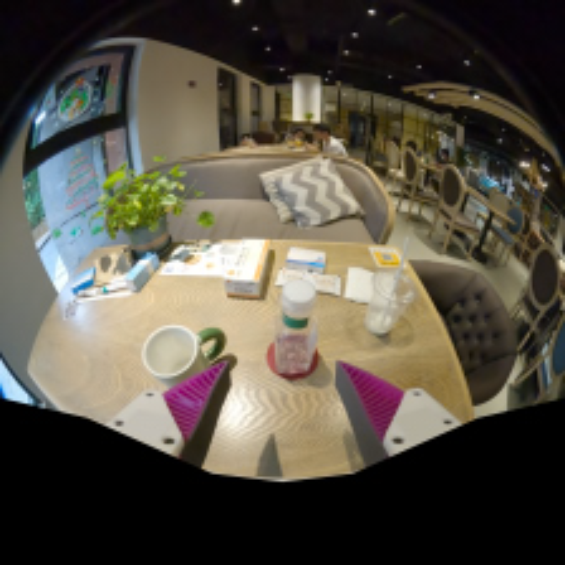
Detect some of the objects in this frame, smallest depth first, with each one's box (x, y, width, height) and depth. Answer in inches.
- clear plastic bottle: [275, 280, 43, 96]; 10.3 in
- white mug: [141, 325, 86, 63]; 11.8 in
- clear plastic cup: [366, 270, 50, 65]; 13.3 in
- green potted plant: [91, 164, 123, 91]; 17.2 in
- white cardboard box: [224, 240, 46, 58]; 17.4 in
- blue white small box: [124, 260, 27, 33]; 18.6 in
- white napkin: [346, 267, 27, 36]; 19.8 in
- blue white small box: [141, 252, 18, 23]; 20.1 in
- white cardboard box: [285, 247, 40, 28]; 21.0 in
- yellow card: [368, 247, 33, 20]; 23.7 in
- gray chevron pillow: [275, 159, 88, 68]; 45.1 in
- gray sofa: [169, 149, 227, 96]; 54.8 in

